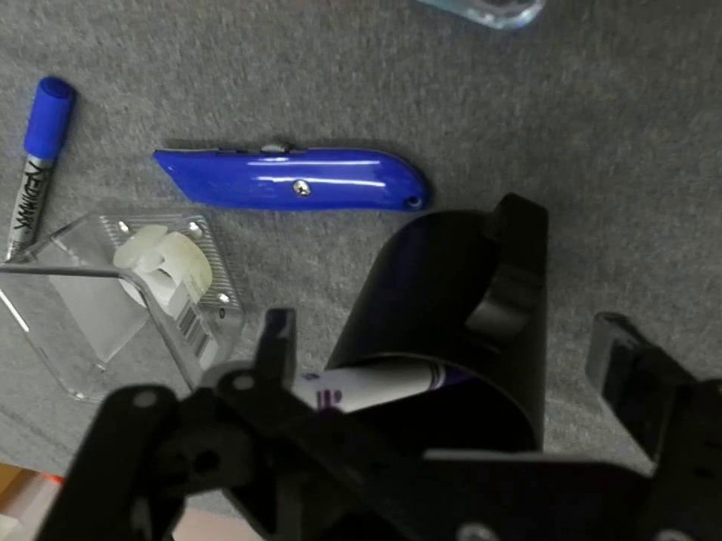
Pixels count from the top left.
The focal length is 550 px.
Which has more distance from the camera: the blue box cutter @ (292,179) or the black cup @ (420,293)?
blue box cutter

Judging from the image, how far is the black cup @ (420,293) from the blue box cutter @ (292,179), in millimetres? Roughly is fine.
92

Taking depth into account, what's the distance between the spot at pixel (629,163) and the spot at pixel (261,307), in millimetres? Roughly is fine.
218

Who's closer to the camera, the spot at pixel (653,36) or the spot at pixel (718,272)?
spot at pixel (653,36)

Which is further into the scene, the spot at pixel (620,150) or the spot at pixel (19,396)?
spot at pixel (19,396)

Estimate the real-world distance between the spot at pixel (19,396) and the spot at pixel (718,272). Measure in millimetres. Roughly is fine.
579

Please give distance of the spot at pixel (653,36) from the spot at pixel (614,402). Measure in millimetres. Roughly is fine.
131

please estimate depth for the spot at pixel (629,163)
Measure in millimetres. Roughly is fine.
226

